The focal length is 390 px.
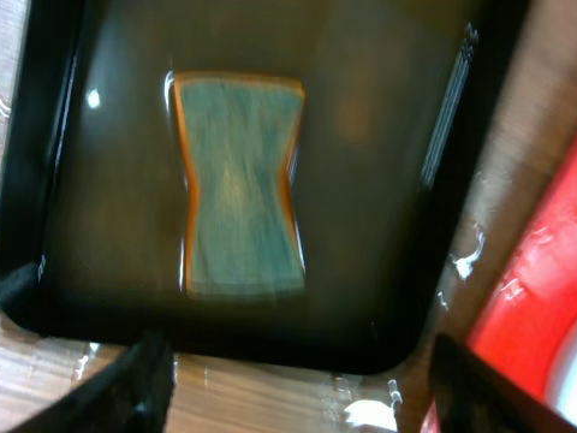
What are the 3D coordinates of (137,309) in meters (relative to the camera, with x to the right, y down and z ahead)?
(-0.073, 0.045, 0.190)

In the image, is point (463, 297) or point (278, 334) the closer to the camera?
point (278, 334)

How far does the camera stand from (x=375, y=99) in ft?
0.633

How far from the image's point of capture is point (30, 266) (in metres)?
0.172

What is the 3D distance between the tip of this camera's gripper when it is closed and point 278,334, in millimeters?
112

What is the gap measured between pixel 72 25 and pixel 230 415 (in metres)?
0.206

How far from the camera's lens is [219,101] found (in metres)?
0.178

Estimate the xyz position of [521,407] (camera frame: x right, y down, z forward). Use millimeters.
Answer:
(37, 30, 60)

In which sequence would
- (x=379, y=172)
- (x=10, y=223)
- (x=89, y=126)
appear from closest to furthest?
(x=10, y=223), (x=89, y=126), (x=379, y=172)

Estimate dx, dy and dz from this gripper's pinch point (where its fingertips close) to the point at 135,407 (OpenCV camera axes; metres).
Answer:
(-0.032, 0.004, -0.018)

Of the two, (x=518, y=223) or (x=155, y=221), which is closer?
(x=155, y=221)

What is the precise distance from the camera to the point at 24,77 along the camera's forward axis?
0.137 meters

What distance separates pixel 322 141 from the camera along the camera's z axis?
0.192 m

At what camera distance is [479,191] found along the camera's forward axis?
219 mm

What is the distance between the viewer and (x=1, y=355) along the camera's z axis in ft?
0.626

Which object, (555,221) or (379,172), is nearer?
(379,172)

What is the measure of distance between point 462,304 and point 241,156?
0.521 ft

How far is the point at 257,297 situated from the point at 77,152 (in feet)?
0.353

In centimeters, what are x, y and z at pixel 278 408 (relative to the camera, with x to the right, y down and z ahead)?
(-0.6, 11.1, 22.4)

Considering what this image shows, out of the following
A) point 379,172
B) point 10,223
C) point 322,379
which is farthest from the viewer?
point 322,379

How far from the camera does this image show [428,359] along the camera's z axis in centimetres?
23.6

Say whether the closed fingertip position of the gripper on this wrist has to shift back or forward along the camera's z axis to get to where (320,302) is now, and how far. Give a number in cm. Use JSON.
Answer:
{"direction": "forward", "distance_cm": 11.3}

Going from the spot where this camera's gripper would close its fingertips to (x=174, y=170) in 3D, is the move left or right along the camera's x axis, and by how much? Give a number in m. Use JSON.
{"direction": "left", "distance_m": 0.055}

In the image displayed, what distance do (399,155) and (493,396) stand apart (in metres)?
0.153

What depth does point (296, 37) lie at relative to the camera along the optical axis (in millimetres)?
181

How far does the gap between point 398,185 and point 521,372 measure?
0.519 ft

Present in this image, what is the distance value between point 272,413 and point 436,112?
19.0 cm
